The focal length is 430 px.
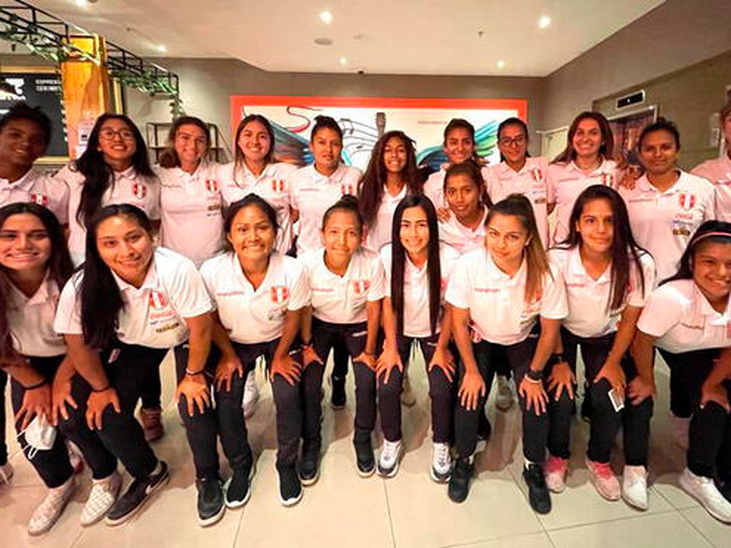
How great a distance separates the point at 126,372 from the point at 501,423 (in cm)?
195

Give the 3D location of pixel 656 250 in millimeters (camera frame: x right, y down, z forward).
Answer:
(1526, -123, 2090)

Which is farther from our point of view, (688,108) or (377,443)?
(688,108)

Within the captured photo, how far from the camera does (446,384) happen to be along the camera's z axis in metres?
1.95

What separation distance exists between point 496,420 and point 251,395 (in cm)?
153

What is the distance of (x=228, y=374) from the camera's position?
191 centimetres

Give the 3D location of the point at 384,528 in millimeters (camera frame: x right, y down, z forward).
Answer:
(84, 1027, 1721)

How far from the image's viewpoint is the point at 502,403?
2635mm

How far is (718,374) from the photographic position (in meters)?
1.65

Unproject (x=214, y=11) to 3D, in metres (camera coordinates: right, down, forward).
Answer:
(-1.74, -3.08, 5.19)

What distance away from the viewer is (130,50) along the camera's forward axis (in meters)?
7.47

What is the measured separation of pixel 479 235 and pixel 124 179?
1.92 metres

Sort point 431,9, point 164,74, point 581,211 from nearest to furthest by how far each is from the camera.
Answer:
point 581,211 < point 431,9 < point 164,74

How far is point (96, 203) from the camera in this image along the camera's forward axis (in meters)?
2.32

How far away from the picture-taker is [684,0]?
403cm

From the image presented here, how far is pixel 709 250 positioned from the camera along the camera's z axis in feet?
5.03

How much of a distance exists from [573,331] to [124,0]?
623cm

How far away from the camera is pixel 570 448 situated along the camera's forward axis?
2168 mm

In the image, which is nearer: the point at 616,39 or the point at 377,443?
the point at 377,443

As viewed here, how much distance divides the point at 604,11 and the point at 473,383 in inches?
201

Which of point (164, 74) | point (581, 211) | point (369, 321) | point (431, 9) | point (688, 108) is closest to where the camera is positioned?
point (581, 211)

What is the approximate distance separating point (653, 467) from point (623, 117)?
195 inches

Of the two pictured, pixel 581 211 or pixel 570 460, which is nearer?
pixel 581 211
